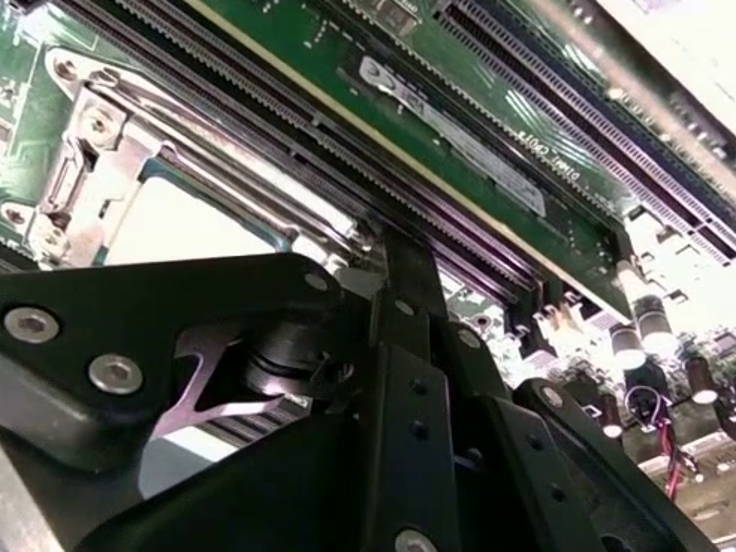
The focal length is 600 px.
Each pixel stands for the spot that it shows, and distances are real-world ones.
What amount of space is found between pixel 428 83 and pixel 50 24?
86mm

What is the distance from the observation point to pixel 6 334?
0.231 feet

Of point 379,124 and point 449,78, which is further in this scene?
point 449,78

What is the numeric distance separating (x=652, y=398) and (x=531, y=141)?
0.278ft

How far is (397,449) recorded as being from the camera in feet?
0.253

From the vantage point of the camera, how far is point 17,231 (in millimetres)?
178

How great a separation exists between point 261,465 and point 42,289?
3.8 centimetres

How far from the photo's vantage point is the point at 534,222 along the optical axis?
0.121m

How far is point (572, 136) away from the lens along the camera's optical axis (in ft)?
0.433

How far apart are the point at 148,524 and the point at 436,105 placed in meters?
0.094

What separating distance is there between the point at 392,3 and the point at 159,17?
49 mm

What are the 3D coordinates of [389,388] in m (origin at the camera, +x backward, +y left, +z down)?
(-0.088, -0.003, 0.017)

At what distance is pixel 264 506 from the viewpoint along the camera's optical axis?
6.9 cm

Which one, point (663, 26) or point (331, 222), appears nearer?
point (663, 26)

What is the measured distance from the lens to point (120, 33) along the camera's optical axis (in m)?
0.128

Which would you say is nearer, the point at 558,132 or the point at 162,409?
the point at 162,409

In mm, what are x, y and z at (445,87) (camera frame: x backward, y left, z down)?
(-129, -16, -40)

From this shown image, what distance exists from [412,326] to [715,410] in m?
0.114

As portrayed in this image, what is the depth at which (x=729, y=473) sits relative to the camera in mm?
175

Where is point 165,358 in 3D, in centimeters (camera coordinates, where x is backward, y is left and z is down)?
(-7.9, 2.7, 1.1)

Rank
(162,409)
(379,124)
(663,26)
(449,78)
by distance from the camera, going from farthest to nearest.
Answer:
1. (449,78)
2. (379,124)
3. (162,409)
4. (663,26)

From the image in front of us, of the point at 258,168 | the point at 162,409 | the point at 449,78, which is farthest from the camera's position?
the point at 258,168

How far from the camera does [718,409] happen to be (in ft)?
0.566
